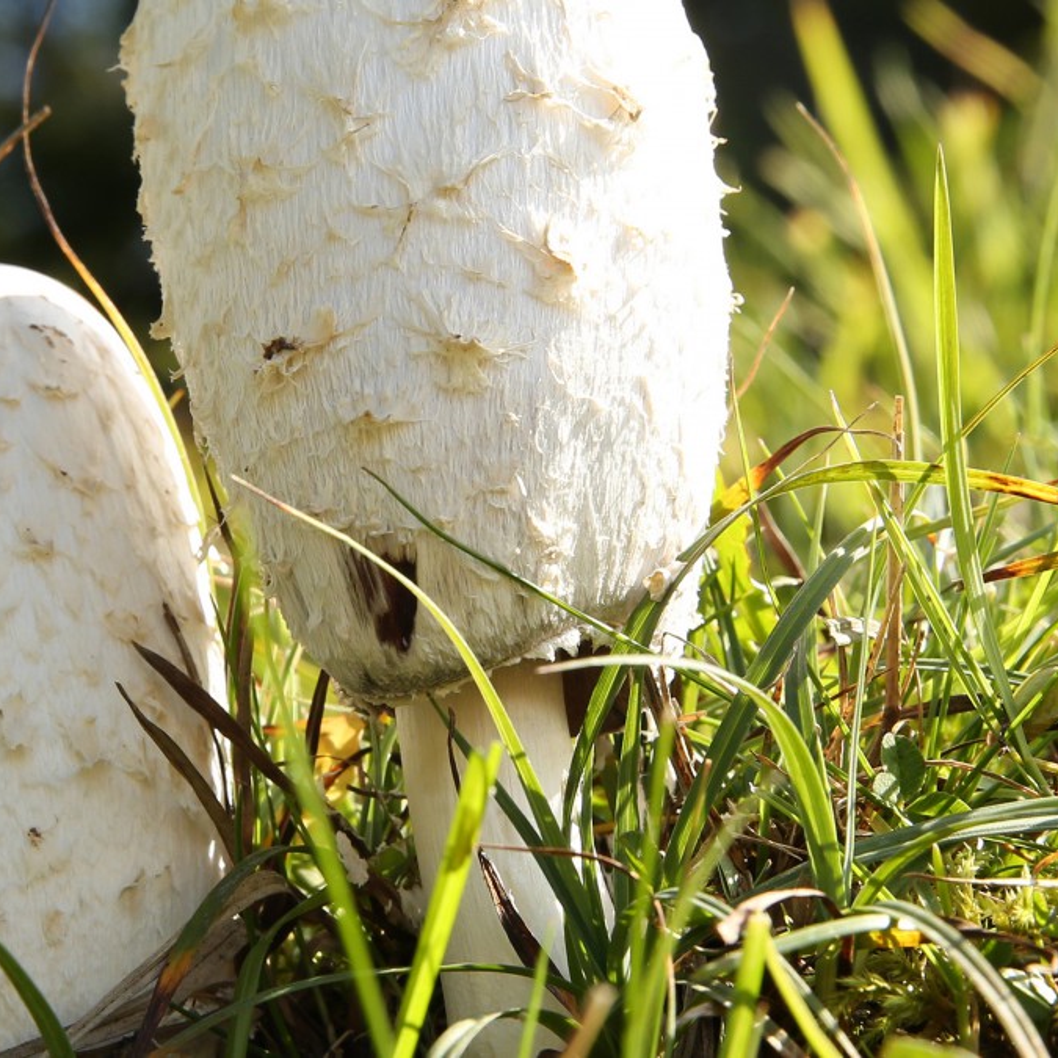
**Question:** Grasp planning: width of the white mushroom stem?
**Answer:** 0.016 meters.

